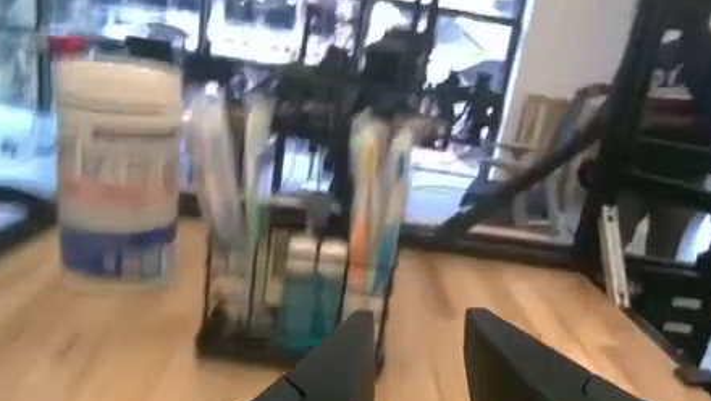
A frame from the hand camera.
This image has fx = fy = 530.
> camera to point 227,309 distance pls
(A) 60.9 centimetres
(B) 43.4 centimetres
(B)
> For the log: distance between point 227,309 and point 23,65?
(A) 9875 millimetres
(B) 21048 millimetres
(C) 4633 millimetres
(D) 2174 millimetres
(C)
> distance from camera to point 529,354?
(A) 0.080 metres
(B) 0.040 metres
(A)
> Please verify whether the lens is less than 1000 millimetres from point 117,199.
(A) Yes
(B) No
(A)
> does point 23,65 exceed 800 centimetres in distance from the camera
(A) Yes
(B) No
(B)
